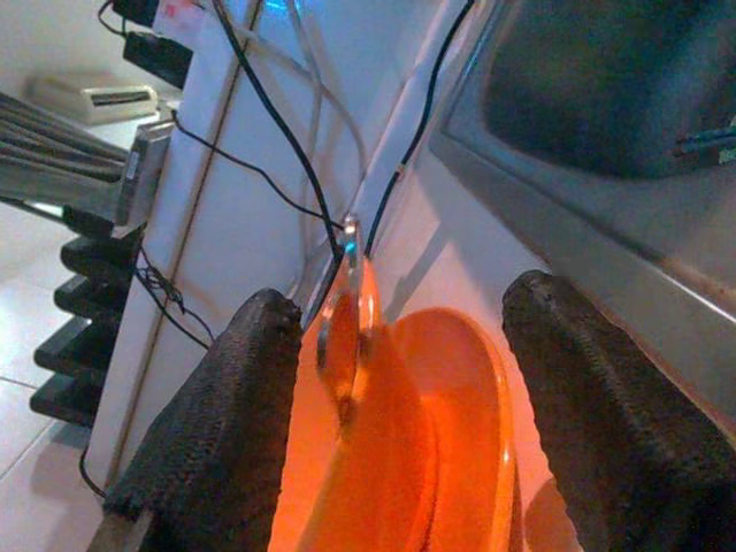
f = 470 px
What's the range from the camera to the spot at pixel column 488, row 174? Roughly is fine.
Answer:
The spot at pixel column 488, row 174 sits about 11 in away.
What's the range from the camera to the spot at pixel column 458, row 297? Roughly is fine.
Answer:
The spot at pixel column 458, row 297 sits about 10 in away.
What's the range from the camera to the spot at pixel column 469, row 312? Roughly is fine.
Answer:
The spot at pixel column 469, row 312 sits about 9 in away.
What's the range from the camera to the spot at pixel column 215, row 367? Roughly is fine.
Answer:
The spot at pixel column 215, row 367 sits about 3 in away.
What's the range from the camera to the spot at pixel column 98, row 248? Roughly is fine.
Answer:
The spot at pixel column 98, row 248 sits about 24 in away.
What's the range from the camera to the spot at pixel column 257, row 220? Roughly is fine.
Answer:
The spot at pixel column 257, row 220 sits about 21 in away.
